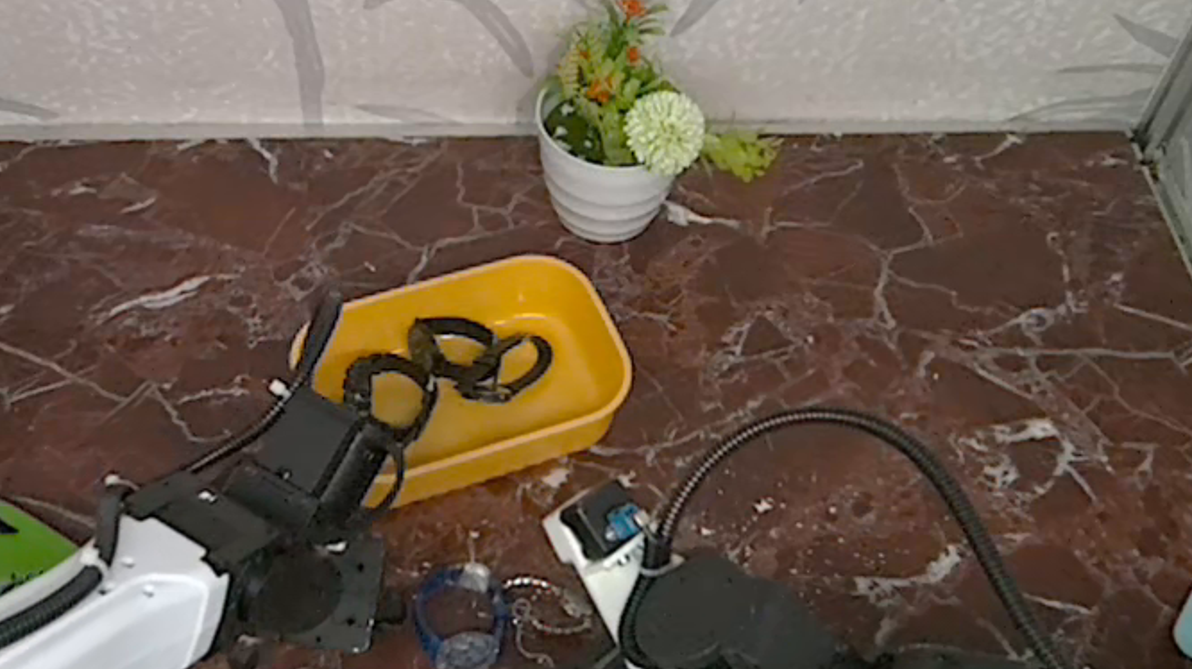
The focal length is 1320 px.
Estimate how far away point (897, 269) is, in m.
1.14
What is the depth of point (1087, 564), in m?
0.96
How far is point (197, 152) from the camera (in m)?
1.22
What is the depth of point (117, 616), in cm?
55.3
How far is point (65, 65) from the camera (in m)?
1.21
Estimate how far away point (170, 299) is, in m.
1.11
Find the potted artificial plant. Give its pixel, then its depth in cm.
(613, 133), 104.0 cm
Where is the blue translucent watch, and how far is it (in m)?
(466, 621), 0.937 m
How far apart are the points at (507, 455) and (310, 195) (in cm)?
34.9
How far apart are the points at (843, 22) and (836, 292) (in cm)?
25.2
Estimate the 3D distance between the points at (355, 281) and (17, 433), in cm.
29.9
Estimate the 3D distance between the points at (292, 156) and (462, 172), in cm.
15.9
